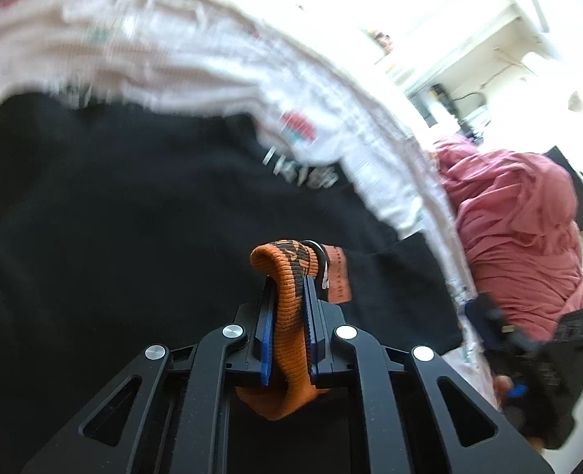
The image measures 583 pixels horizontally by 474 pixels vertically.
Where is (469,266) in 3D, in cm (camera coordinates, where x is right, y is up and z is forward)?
(53.5, -9.5, 61.3)

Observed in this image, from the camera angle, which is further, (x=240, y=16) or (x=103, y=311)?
(x=240, y=16)

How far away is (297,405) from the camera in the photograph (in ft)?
0.329

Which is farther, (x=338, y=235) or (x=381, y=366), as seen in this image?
(x=338, y=235)

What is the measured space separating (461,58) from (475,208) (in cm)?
282.8

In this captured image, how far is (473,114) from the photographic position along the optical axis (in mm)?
2297

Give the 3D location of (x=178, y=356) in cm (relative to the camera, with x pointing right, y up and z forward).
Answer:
(-3.8, -4.1, 7.3)

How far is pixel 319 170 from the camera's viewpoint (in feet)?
0.859

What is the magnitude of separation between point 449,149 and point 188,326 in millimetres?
1149

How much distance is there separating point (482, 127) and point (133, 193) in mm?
3221

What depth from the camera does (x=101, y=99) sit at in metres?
0.132

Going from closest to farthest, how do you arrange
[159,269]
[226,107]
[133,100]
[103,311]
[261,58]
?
[103,311] < [159,269] < [133,100] < [226,107] < [261,58]

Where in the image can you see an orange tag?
(337,274)

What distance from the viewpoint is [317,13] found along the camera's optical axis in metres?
1.703

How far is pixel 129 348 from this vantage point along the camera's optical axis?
9.6cm

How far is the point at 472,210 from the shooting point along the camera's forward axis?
57.9 cm

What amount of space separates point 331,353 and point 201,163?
0.509ft

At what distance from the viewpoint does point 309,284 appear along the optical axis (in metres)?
0.108
